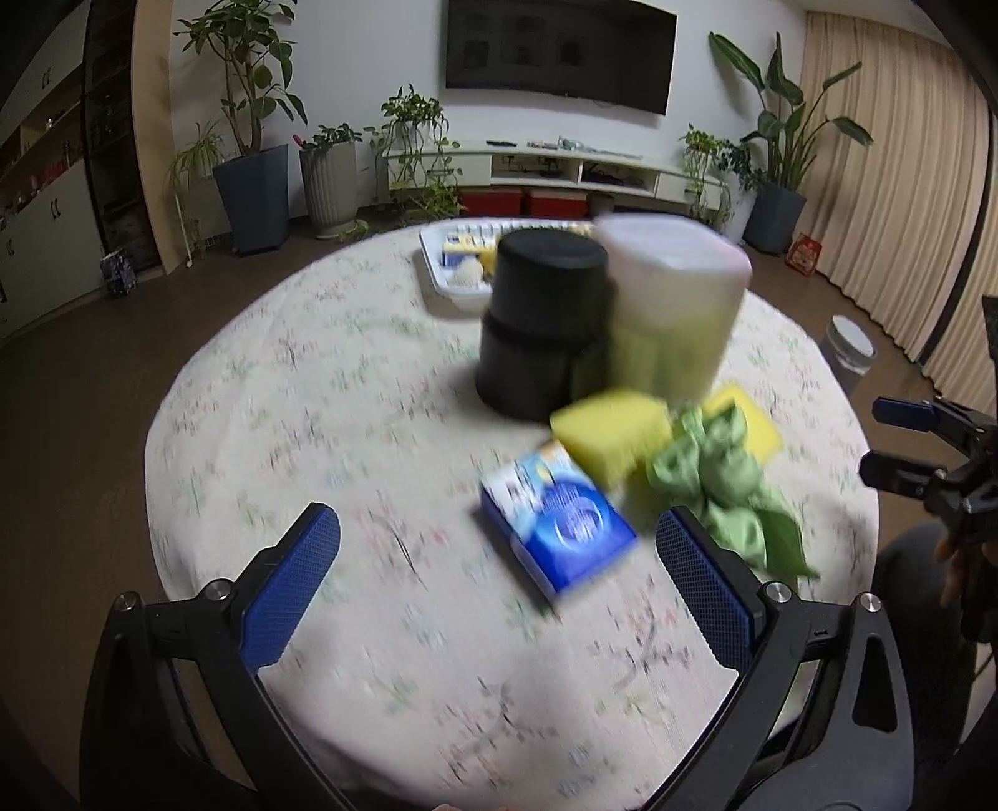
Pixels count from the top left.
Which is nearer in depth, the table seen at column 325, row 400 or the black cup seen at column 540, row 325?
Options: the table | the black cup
the black cup
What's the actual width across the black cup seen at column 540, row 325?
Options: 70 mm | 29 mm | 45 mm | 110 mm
70 mm
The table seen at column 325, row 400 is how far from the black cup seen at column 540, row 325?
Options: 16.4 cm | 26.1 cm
16.4 cm
